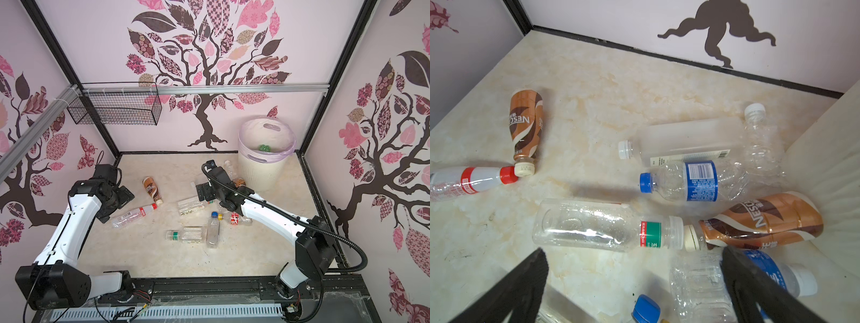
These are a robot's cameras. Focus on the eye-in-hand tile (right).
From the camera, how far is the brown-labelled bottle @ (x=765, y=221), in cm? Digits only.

23.8

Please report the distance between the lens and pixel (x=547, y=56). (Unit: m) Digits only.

0.477

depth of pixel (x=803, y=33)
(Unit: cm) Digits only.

35.4

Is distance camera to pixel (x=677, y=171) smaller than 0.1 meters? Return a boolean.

False

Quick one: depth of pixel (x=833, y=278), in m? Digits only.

0.262

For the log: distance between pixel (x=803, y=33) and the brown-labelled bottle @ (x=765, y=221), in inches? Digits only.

13.9

